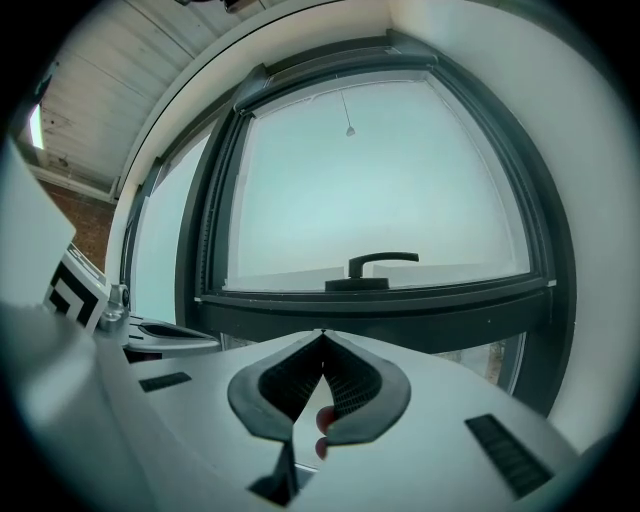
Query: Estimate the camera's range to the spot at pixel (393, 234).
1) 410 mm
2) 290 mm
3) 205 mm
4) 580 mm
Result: 2)
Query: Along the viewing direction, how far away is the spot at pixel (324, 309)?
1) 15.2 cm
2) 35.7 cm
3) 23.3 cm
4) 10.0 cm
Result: 3)
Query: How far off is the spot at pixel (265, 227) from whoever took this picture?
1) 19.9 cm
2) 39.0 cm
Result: 2)
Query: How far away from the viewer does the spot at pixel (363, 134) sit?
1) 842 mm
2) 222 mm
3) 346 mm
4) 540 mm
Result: 3)
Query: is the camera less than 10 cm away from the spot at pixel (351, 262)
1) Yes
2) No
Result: 2)
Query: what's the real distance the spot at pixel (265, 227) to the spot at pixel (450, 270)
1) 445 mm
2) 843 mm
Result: 1)
